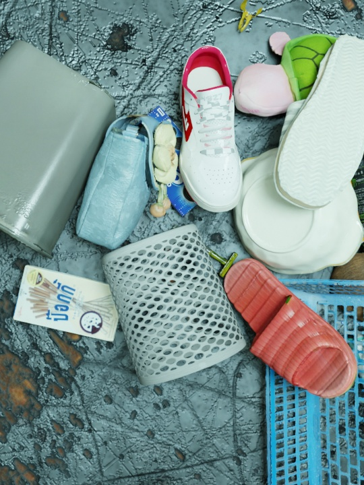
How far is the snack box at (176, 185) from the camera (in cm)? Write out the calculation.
Edge pixels: (159, 105), (185, 215)
Real span parallel to the image plane ≈ 16.8 cm
Apparent span = √((185 − 159)² + (215 − 105)²) = 113 px
Focal length ≈ 620 px
Distance = focal length × real span ÷ apparent span = 620 × 16.8 ÷ 113 = 92.2 cm
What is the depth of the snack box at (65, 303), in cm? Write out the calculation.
Edge pixels: (18, 292), (118, 314)
Real span parallel to the image plane ≈ 15.0 cm
Apparent span = √((118 − 18)² + (314 − 292)²) = 102 px
Distance = focal length × real span ÷ apparent span = 620 × 15.0 ÷ 102 = 91.2 cm
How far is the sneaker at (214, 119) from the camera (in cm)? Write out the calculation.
Edge pixels: (199, 48), (215, 212)
Real span parallel to the image plane ≈ 22.9 cm
Apparent span = √((215 − 199)² + (212 − 48)²) = 165 px
Distance = focal length × real span ÷ apparent span = 620 × 22.9 ÷ 165 = 86.0 cm
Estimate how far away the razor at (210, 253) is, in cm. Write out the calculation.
Edge pixels: (189, 232), (235, 261)
Real span parallel to the image plane ≈ 8.2 cm
Apparent span = √((235 − 189)² + (261 − 232)²) = 54 px
Distance = focal length × real span ÷ apparent span = 620 × 8.2 ÷ 54 = 94.1 cm
